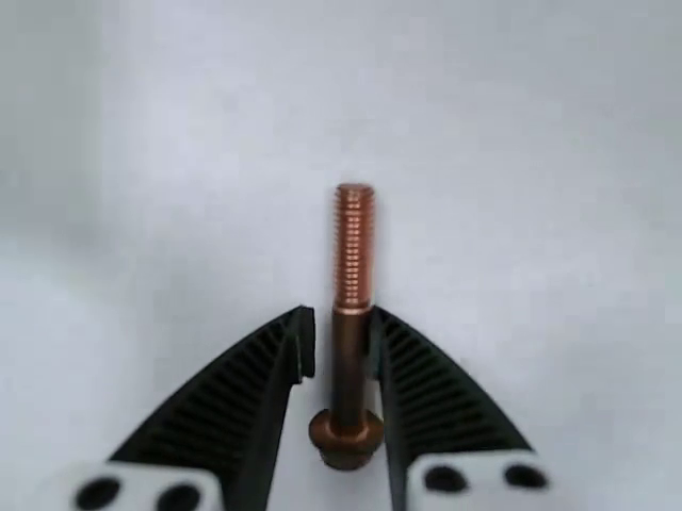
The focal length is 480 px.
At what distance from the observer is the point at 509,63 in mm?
104

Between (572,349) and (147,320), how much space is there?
0.119 metres

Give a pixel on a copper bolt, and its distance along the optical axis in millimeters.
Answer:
(352, 267), 121 millimeters

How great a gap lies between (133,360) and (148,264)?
34mm

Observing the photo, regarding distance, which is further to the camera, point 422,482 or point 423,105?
point 423,105

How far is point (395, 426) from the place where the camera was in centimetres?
9.0

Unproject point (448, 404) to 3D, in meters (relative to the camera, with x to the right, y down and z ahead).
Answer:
(0.021, 0.029, 0.095)

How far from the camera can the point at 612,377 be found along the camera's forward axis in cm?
12.5

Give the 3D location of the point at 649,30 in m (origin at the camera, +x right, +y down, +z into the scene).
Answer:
(0.063, -0.046, 0.097)

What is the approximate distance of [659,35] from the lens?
9.7 cm

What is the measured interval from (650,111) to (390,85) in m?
0.056

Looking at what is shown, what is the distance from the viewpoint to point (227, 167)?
12.2 centimetres

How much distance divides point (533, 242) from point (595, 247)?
1.4cm

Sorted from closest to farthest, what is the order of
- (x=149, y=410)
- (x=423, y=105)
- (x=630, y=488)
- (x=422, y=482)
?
(x=422, y=482) < (x=423, y=105) < (x=630, y=488) < (x=149, y=410)

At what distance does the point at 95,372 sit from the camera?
15.4 cm

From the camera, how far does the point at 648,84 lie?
101mm

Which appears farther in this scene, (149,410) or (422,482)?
(149,410)

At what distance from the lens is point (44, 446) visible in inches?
6.71
